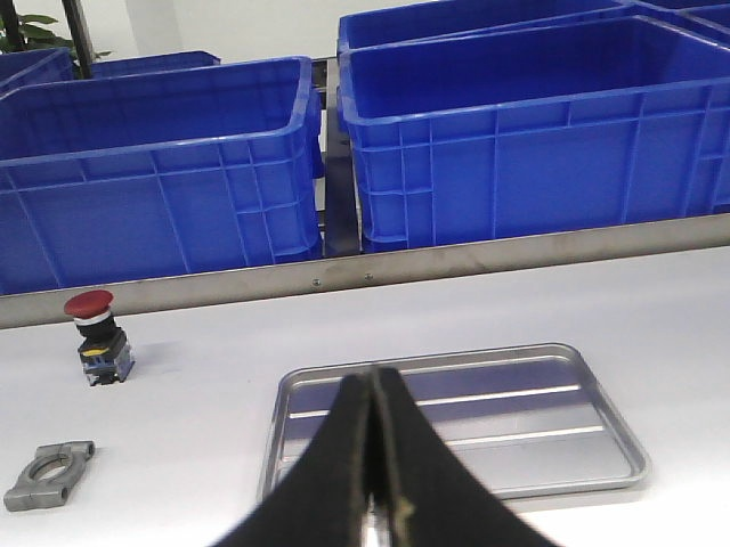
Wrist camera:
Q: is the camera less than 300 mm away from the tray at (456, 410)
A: no
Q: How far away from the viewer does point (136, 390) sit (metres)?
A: Somewhere near 0.480 m.
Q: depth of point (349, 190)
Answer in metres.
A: It's 0.755 m away.
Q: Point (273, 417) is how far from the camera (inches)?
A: Around 16.4 in.
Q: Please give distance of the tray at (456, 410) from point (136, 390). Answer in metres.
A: They're about 0.270 m apart.
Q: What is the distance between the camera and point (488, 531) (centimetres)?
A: That's 6.3 cm.
